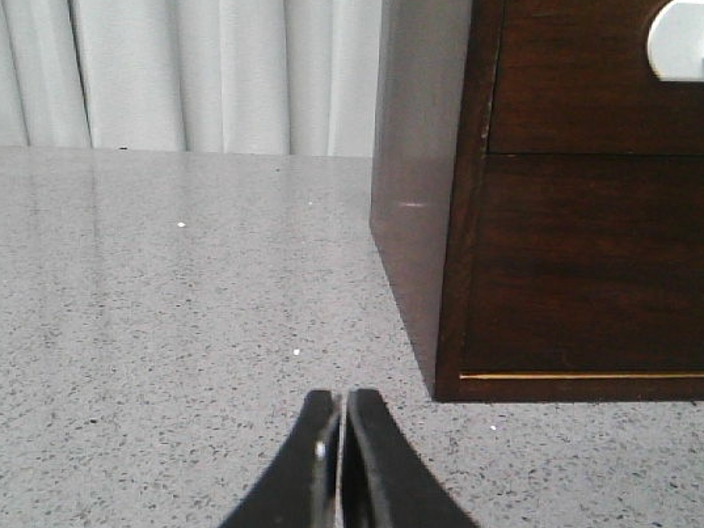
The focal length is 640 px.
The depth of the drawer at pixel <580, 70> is 9.8 inches.
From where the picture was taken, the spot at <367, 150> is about 29.7 inches away.
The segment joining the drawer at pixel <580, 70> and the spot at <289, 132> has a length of 20.7 inches.
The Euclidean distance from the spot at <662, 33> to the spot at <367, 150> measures 20.6 inches.
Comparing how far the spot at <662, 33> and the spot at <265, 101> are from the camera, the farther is the spot at <265, 101>.
